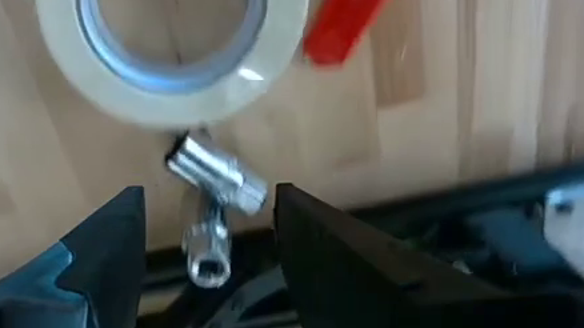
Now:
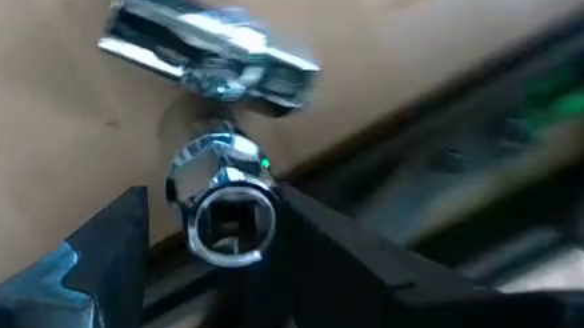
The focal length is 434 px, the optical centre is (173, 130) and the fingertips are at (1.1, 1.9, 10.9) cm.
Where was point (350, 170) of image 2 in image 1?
[265, 246]
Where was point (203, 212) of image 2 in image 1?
[200, 261]
